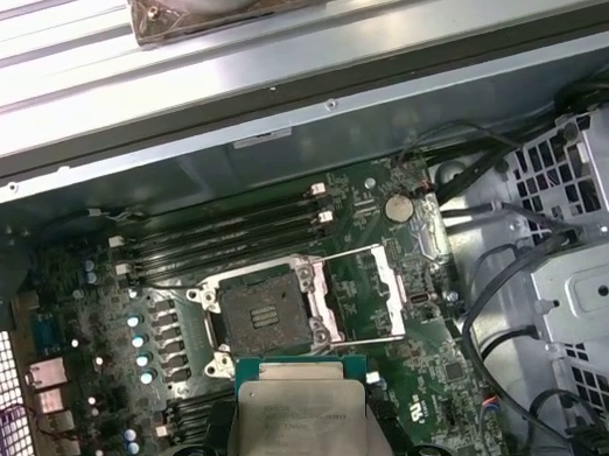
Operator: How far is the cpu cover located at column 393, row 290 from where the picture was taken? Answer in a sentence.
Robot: That's 13 in.
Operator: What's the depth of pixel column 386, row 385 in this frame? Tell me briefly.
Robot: Estimated at 13 in.
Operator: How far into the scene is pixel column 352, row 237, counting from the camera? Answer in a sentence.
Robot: It's about 13 in away.
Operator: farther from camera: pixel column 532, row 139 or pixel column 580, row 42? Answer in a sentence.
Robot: Pixel column 532, row 139, it's more distant.
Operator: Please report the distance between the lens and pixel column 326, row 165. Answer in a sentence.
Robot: I'd estimate 13 in.
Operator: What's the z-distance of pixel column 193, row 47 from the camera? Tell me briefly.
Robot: 15 in or so.
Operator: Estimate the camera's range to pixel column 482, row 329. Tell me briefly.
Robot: About 14 in from the camera.
